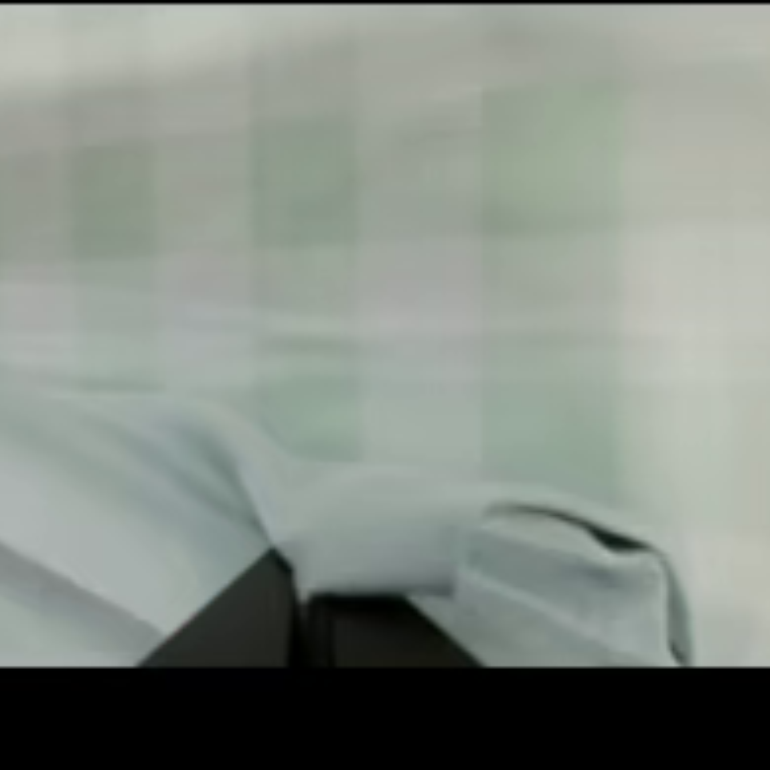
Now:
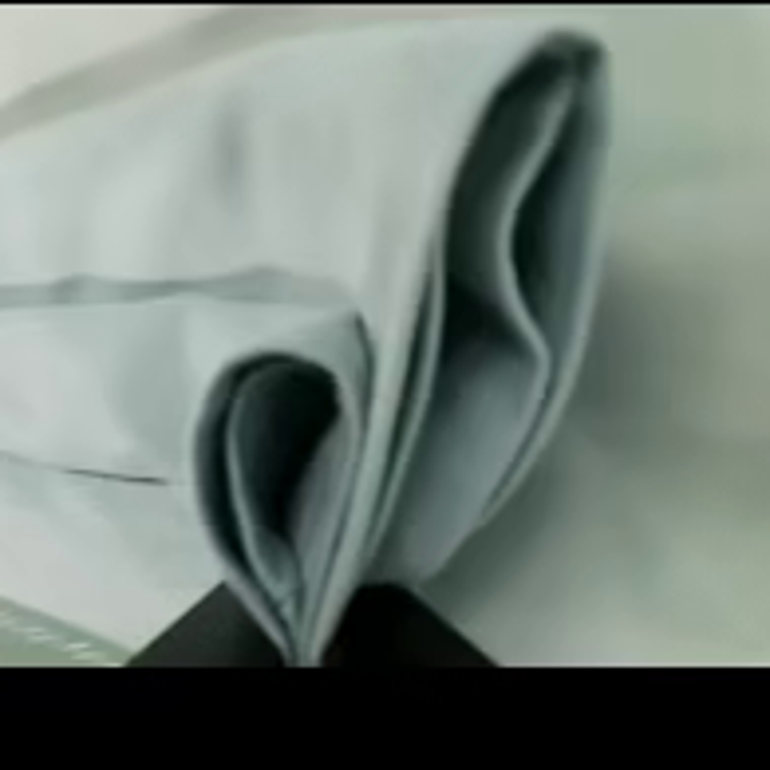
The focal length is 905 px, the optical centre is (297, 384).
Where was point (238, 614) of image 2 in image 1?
on the gripper
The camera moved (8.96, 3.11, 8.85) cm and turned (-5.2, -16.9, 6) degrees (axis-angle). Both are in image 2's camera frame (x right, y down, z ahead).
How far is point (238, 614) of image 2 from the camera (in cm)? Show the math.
In image 1: it moves with the camera, so can't triangulate
Estimated depth ~ 14.8 cm
